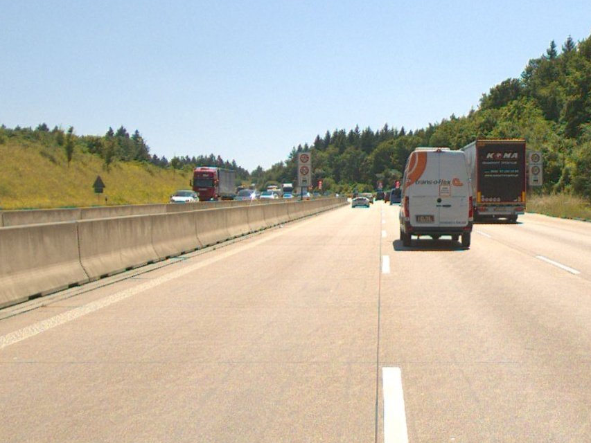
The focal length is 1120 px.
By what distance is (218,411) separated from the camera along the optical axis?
7.93 meters

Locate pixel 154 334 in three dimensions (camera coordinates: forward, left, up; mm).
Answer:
(12270, 1483, -1148)

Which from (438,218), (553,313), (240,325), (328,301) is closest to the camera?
(240,325)

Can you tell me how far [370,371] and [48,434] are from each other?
3.14 metres

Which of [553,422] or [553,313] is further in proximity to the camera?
[553,313]

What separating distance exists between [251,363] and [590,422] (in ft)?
11.7

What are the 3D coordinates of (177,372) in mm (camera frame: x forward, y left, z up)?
(9733, 990, -1217)

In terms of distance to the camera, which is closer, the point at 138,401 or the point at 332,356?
the point at 138,401

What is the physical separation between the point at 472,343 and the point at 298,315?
327 centimetres

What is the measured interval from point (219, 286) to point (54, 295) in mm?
2583

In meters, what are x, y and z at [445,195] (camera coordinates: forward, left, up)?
(29.28, -3.95, 0.65)

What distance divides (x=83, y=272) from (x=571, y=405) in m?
12.8

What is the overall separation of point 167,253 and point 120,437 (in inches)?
771

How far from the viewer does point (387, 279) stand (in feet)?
63.3

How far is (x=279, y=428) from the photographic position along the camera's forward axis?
730cm

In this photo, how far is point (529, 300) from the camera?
51.0ft

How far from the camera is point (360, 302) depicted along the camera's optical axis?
15.5 meters

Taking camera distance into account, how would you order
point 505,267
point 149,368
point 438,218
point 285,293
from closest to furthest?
point 149,368, point 285,293, point 505,267, point 438,218

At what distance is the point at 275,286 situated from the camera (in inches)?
723

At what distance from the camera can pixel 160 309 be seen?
14876 mm

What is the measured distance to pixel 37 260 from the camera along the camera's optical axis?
1736 cm

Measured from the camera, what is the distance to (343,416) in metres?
7.69

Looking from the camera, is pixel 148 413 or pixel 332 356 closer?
pixel 148 413
